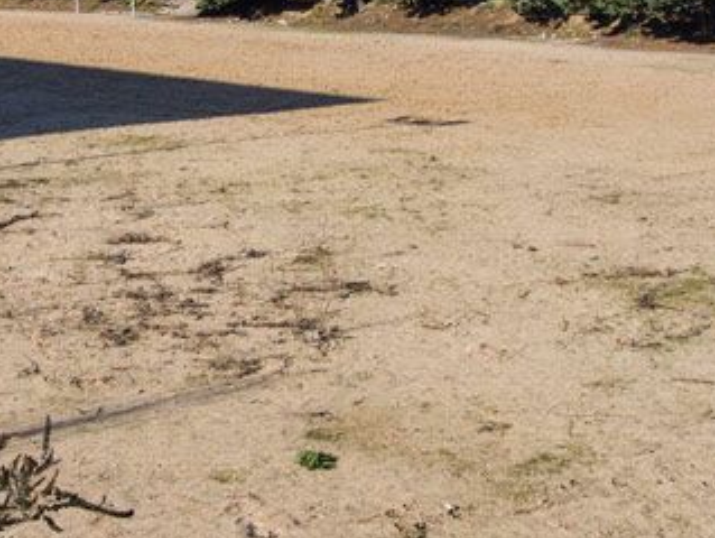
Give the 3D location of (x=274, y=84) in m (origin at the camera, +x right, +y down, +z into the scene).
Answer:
(-1.07, -2.40, 17.59)

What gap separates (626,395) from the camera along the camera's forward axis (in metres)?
5.77

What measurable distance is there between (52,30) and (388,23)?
7060mm

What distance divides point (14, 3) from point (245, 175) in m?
29.4

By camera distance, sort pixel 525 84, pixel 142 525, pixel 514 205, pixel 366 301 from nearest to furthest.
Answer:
pixel 142 525, pixel 366 301, pixel 514 205, pixel 525 84

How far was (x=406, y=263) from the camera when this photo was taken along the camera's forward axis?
26.1ft

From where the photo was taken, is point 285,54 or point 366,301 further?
point 285,54

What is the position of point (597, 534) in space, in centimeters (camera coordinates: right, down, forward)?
(73, 82, 441)

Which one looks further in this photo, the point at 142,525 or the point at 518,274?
the point at 518,274

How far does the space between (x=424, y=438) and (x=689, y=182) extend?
6.14 metres

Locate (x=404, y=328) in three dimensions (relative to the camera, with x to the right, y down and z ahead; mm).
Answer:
(221, 281, 6647)

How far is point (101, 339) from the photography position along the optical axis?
20.8ft

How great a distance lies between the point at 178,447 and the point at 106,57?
684 inches

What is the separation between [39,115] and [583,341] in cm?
922

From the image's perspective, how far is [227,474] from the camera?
4799 millimetres

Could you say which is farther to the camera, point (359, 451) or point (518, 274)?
point (518, 274)

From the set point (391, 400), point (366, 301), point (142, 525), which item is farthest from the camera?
point (366, 301)

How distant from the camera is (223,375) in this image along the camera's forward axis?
588cm

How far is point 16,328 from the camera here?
6.46m

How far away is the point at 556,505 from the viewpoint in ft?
15.2

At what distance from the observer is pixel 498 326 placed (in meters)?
6.73

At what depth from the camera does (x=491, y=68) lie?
789 inches

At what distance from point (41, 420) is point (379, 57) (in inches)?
675
